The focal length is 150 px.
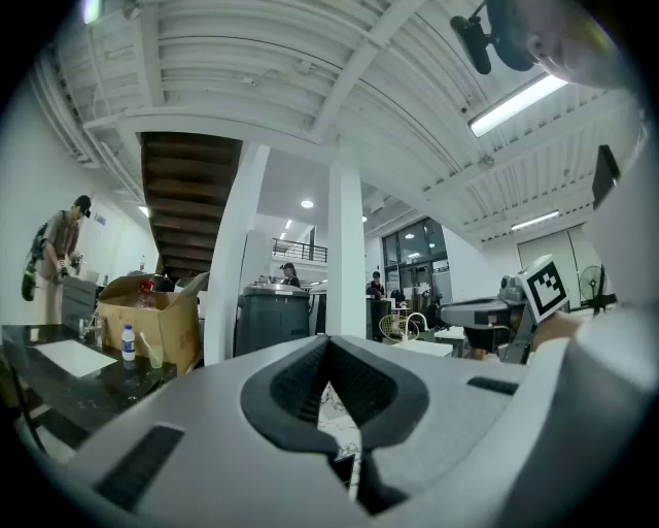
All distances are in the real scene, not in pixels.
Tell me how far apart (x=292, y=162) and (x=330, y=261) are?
13.432 feet

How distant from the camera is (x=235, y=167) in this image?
1.54m

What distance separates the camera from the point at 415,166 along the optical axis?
5.779ft

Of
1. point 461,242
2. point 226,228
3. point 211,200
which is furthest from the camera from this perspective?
point 461,242

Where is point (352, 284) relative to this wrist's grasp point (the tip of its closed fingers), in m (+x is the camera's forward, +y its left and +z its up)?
(0.985, -0.163, -0.111)

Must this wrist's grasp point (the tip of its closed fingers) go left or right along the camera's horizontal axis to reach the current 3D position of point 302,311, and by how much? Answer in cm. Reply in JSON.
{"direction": "left", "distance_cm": 22.4}

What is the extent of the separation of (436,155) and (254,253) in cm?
279.9

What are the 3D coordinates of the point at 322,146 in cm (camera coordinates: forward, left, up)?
(134.5, 6.0, 114.2)

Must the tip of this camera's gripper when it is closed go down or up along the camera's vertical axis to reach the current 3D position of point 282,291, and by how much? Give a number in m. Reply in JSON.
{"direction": "down", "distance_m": 0.169}

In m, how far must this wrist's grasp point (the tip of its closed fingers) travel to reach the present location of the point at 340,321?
0.96

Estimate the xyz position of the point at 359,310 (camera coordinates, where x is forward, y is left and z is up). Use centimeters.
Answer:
(107.2, -22.3, -35.8)

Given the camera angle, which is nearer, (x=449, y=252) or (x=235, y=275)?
(x=235, y=275)

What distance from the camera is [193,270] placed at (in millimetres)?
2146

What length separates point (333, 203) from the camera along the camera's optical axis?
137.9 centimetres

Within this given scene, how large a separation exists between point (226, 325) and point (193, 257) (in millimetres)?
1719

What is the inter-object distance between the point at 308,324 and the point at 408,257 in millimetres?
6359

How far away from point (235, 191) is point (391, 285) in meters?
6.70

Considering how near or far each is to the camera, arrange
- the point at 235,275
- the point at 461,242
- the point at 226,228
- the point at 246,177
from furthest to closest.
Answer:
the point at 461,242
the point at 235,275
the point at 246,177
the point at 226,228

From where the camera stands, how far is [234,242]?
1.13m

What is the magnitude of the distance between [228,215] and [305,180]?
4446mm

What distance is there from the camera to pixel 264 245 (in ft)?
7.23

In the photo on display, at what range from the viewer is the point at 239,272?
185.7cm

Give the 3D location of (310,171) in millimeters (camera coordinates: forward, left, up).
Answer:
(4400, 568, 2774)

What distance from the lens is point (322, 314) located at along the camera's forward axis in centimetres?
148.0

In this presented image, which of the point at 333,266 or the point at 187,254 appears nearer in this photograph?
the point at 333,266

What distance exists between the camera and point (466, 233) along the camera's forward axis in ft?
10.34

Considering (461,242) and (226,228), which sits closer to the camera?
(226,228)
